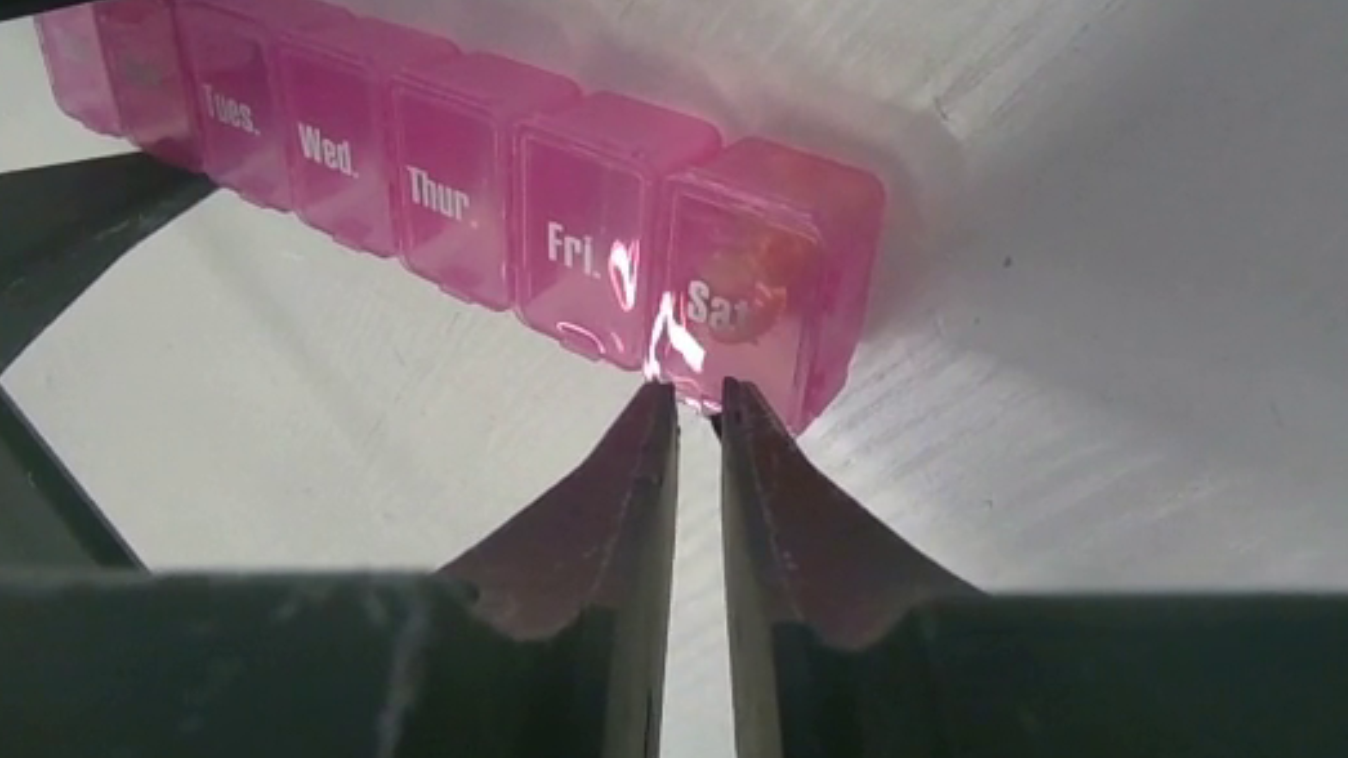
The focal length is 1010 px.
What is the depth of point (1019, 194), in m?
0.140
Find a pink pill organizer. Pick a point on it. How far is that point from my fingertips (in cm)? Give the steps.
Where the fingertips would meet: pixel (697, 403), depth ≈ 14.9 cm
Pink pill organizer: pixel (684, 259), depth ≈ 14.7 cm
Forward = object depth - fingertip depth = 14.7 - 14.9 = -0.2 cm
Right of the fingertips ≈ -0.2 cm
Down from the fingertips ≈ -2.1 cm
Distance = sqrt(forward^2 + right^2 + down^2) = sqrt((-0.2)^2 + (-0.2)^2 + (-2.1)^2) = 2.1 cm
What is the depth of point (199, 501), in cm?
33.8
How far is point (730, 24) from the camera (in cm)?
15.4
